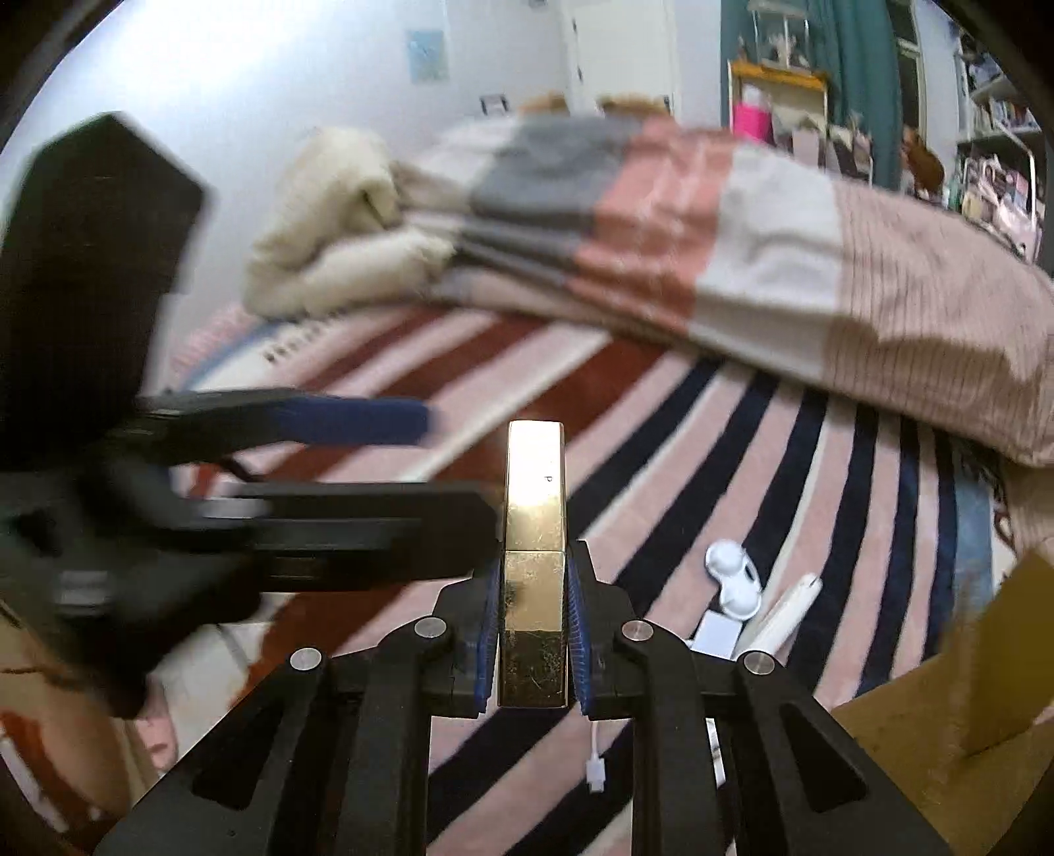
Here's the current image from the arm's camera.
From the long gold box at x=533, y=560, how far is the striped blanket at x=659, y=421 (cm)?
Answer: 30.3 centimetres
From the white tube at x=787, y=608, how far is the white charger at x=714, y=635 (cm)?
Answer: 5.1 centimetres
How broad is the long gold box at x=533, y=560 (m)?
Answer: 0.016 metres
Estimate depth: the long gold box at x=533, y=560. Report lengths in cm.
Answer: 10.3 centimetres
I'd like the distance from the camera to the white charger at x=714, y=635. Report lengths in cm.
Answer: 21.9 centimetres
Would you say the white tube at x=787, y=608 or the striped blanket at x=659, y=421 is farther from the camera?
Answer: the striped blanket
